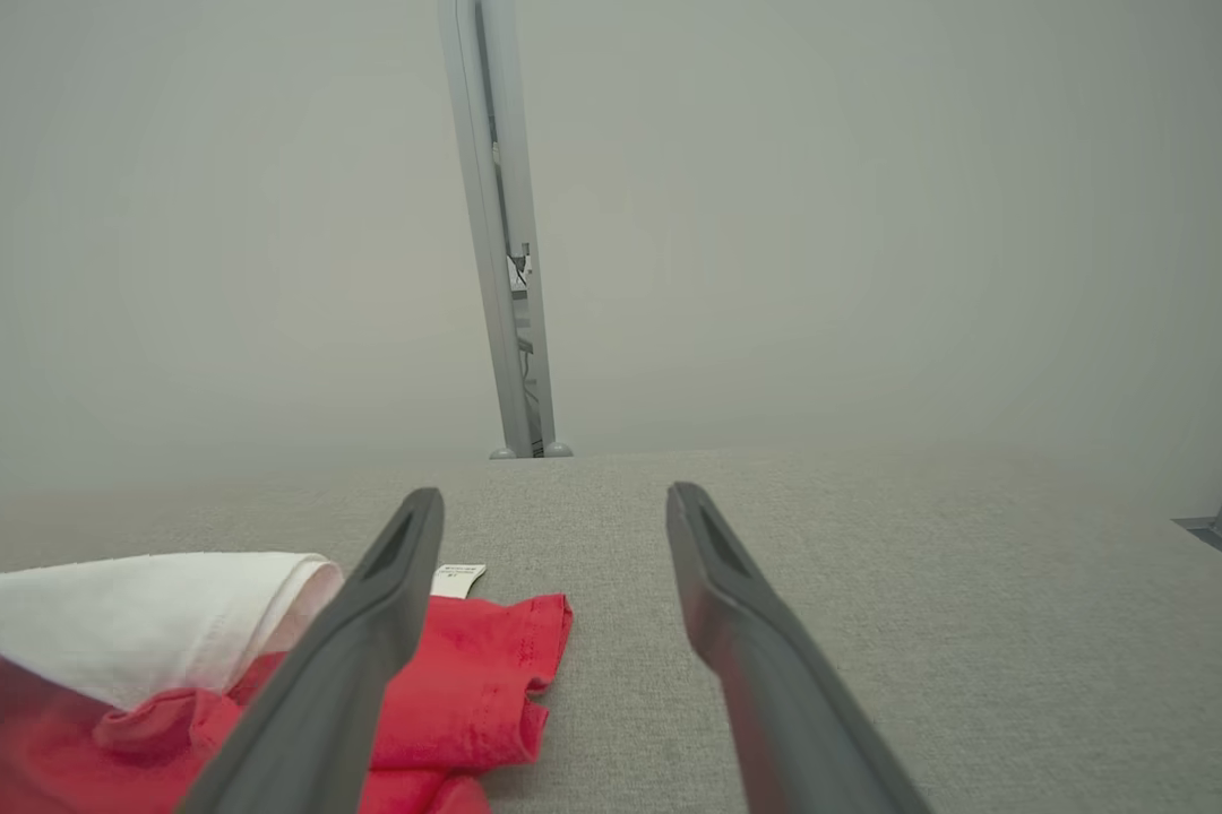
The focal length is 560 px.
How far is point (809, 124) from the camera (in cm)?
57.6
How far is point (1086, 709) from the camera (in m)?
0.205
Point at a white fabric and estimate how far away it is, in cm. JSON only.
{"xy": [137, 625], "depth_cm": 19.6}
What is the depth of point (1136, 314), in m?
0.615
